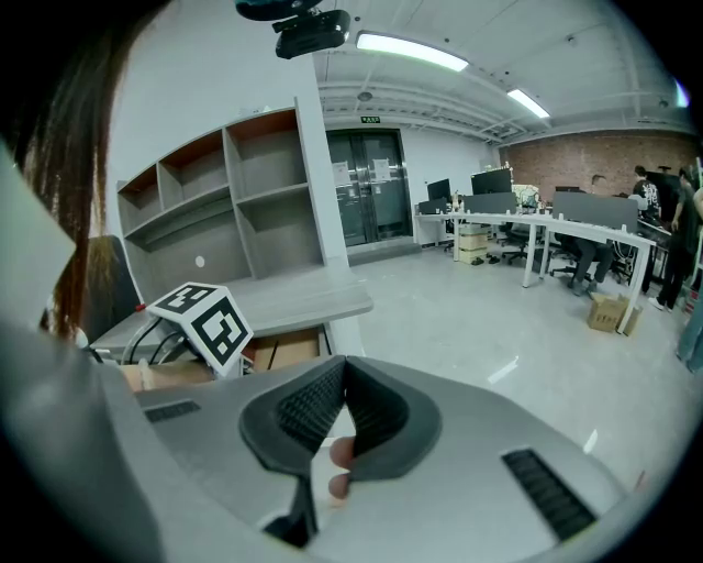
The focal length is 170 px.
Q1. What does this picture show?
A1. It is a fisheye view past a gripper's dark fingers into an office with a shelved desk on the left and workstations in the background.

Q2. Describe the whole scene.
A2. A wide-angle camera looks past dark gripper fingers toward a grey desk with empty shelves and a white cube with black square markers in front of it. Beyond it is a bright office with a shiny floor, white desks with monitors, a glass door and a brick wall. A few people are at the right, and long brown hair is visible close to the camera on the left.

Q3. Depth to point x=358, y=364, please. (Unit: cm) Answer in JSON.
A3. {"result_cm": 9.4}

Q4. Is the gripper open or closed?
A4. The gripper looks closed or nearly closed, with its fingertips meeting at the far end.

